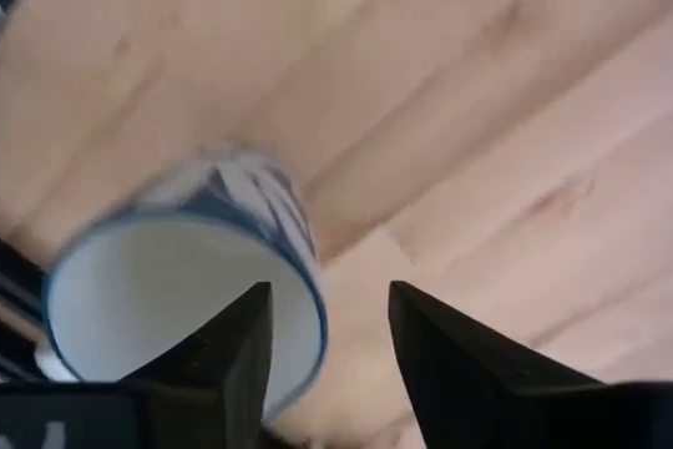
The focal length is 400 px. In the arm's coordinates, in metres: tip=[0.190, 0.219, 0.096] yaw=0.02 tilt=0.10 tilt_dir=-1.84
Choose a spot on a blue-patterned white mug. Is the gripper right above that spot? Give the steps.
Blue-patterned white mug: at (182, 293)
Spot straight below the gripper: (325, 168)
Offset right in the image ≈ -0.043 m
Offset up in the image ≈ -0.001 m
Image right, in the arm's axes = (cos(yaw), sin(yaw)) = (cos(0.02), sin(0.02)) = (1.000, 0.020)
Image up, in the arm's axes = (-sin(yaw), cos(yaw)) = (-0.020, 1.000)
Move = offset right · image right + offset up · image up = -0.043 · (1.000, 0.020) + (-0.001) · (-0.020, 1.000) = (-0.043, -0.002) m
Target = tip + move = (0.190, 0.219) + (-0.043, -0.002) = (0.147, 0.217) m
Distance to move = √((-0.043)² + (-0.002)²) = 0.043 m
Lined up (within 0.02 m)? 0.043 ≥ 0.02, so no
